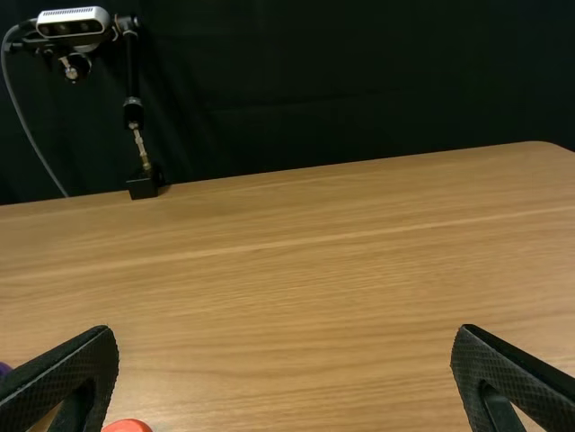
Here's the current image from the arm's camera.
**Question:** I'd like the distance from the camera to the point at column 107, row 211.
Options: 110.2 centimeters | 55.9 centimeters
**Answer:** 55.9 centimeters

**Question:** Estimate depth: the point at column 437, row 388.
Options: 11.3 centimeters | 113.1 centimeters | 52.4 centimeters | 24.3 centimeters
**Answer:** 24.3 centimeters

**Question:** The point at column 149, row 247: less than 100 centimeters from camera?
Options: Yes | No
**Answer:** Yes

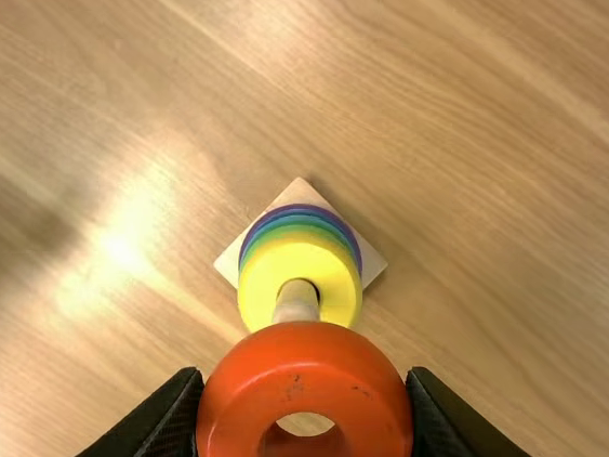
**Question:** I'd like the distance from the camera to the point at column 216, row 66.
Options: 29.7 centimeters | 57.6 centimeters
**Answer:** 29.7 centimeters

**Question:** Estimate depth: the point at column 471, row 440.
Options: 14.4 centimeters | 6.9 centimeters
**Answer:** 6.9 centimeters

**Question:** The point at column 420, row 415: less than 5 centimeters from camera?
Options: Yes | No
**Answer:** No

